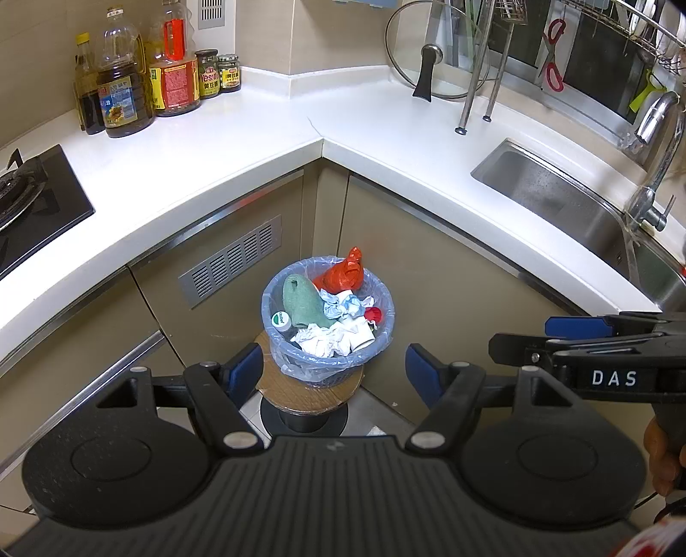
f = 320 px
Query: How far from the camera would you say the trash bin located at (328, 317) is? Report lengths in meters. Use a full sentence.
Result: The trash bin located at (328, 317) has a depth from the camera of 0.574 meters.
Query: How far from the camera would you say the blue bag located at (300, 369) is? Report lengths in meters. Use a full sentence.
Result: The blue bag located at (300, 369) has a depth from the camera of 0.535 meters.
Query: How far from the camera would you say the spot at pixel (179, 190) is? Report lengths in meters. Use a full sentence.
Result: The spot at pixel (179, 190) has a depth from the camera of 0.392 meters.
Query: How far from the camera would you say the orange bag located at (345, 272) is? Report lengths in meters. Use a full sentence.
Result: The orange bag located at (345, 272) has a depth from the camera of 0.597 meters.
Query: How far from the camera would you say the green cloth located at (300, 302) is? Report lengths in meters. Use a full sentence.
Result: The green cloth located at (300, 302) has a depth from the camera of 0.563 meters.
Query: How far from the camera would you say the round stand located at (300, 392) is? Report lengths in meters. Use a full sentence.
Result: The round stand located at (300, 392) has a depth from the camera of 0.664 meters.
